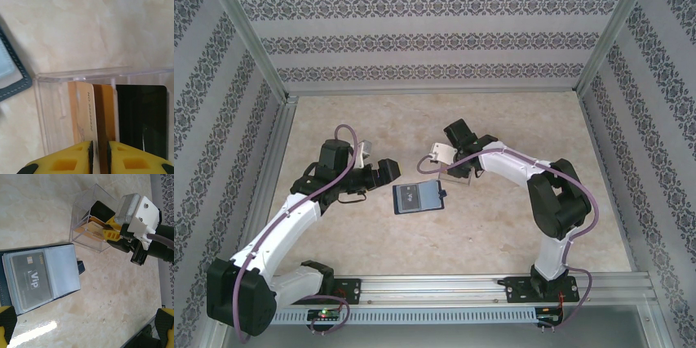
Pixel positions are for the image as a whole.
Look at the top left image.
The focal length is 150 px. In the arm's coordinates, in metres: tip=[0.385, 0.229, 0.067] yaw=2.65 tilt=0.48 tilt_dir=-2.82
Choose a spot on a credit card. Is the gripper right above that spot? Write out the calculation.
Credit card: pixel (87, 117)
Going straight down, the gripper lands at: (100, 148)
Error right in the image: about -0.005 m
Error up in the image: about 0.018 m
Image right, in the arm's axes = (cos(yaw), sin(yaw)) = (cos(2.65), sin(2.65)) = (-0.882, 0.472)
Image up, in the arm's axes = (-sin(yaw), cos(yaw)) = (-0.472, -0.882)
Move = error right * image right + error up * image up = -0.005 * (-0.882, 0.472) + 0.018 * (-0.472, -0.882) = (-0.004, -0.018) m
Target = tip + move = (0.385, 0.229) + (-0.004, -0.018) = (0.381, 0.211) m
Distance to move = sqrt((-0.004)^2 + (-0.018)^2) = 0.018 m
Lined up (within 0.02 m)? 0.018 < 0.02, so yes
